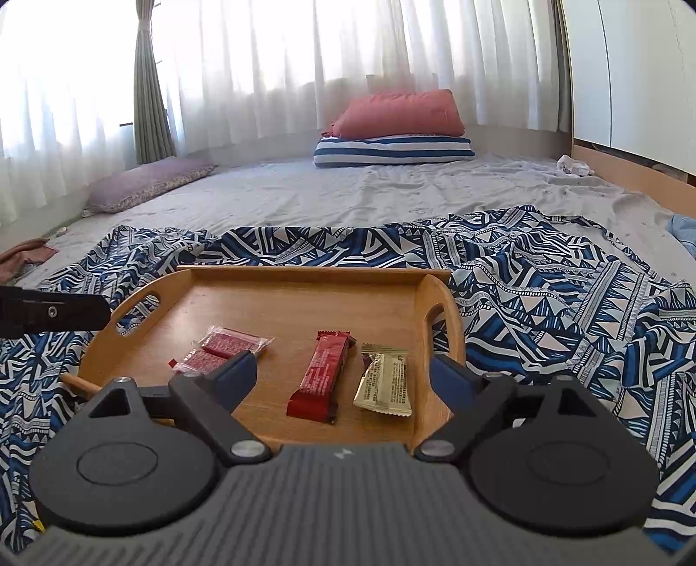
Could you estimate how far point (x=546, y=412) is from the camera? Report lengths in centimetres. 6.2 centimetres.
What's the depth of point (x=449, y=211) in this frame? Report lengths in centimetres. 63.3 centimetres.
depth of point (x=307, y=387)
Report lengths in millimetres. 232 millimetres.
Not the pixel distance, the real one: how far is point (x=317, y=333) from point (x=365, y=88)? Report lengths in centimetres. 149.0 centimetres.
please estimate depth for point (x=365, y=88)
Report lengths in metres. 1.417 metres.
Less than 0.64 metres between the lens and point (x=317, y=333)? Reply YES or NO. YES.
